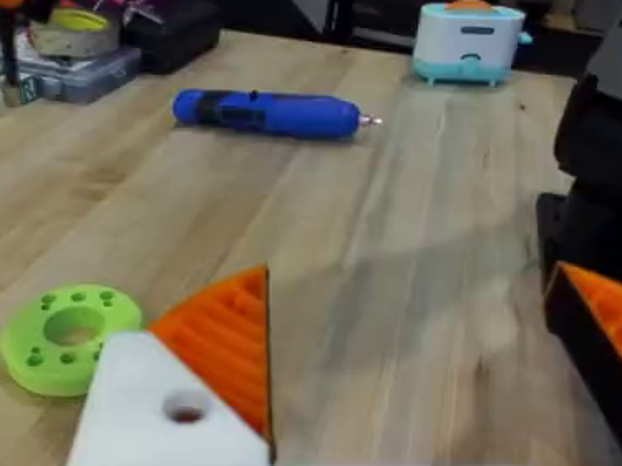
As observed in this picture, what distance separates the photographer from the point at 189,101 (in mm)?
659

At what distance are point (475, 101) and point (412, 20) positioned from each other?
1.252 metres

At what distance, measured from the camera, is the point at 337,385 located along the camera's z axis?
0.378 metres

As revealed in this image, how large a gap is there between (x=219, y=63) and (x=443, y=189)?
417mm

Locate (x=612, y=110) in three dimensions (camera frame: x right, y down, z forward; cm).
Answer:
(19.5, -7.9, 41.1)

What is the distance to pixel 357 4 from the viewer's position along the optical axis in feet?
6.486

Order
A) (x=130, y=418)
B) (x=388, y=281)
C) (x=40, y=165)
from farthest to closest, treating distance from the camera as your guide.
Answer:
1. (x=40, y=165)
2. (x=388, y=281)
3. (x=130, y=418)

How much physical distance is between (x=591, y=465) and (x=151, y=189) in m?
0.409

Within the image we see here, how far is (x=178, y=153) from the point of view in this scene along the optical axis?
62.2 cm

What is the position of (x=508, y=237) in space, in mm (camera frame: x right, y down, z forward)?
(171, 5, 539)

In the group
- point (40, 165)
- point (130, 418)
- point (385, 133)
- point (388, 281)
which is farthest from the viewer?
point (385, 133)

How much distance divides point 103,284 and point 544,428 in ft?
1.023

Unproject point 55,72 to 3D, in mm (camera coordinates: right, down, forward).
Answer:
(-298, -188, 694)

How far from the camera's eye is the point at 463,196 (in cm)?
59.6

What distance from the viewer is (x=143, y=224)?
509 millimetres

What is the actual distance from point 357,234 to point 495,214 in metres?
0.138

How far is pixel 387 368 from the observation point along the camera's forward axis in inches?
15.47

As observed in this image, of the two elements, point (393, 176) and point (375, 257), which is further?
point (393, 176)

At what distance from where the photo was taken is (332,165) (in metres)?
0.628

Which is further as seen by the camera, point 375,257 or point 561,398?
point 375,257

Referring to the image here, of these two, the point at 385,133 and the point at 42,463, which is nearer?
the point at 42,463

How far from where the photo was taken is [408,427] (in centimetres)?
35.6

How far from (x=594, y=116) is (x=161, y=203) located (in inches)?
13.67
